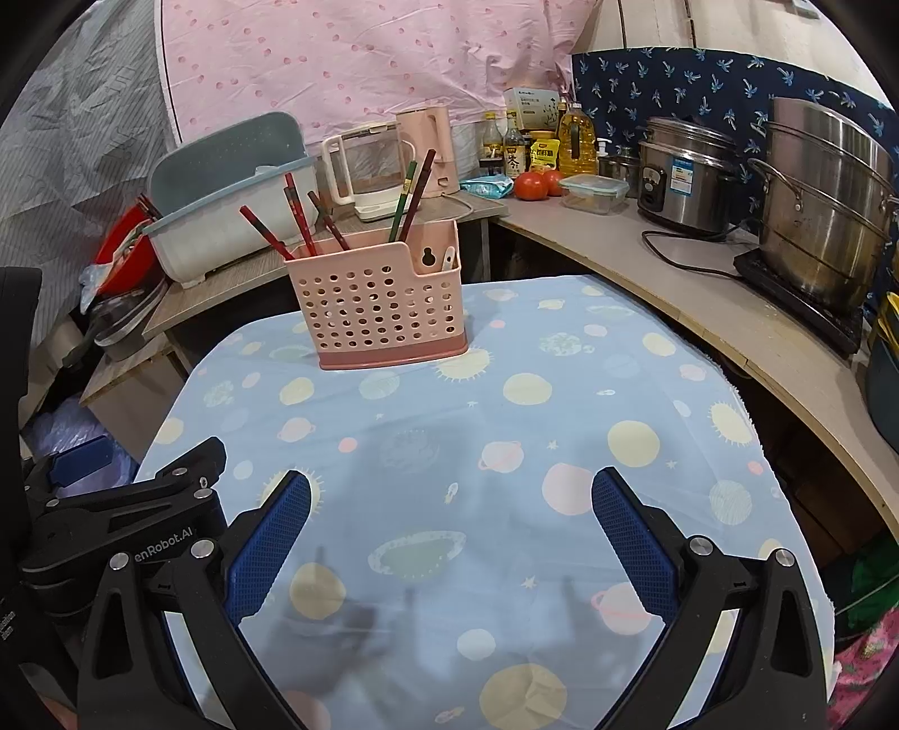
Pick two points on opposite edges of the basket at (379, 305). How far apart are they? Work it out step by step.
True size ≈ 15.7 cm
Opposite edges: (369, 231), (388, 365)
Size in pixels = √((388 − 369)² + (365 − 231)²) = 135 px
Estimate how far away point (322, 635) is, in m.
0.182
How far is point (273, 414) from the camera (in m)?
0.355
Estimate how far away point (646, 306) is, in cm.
45.5
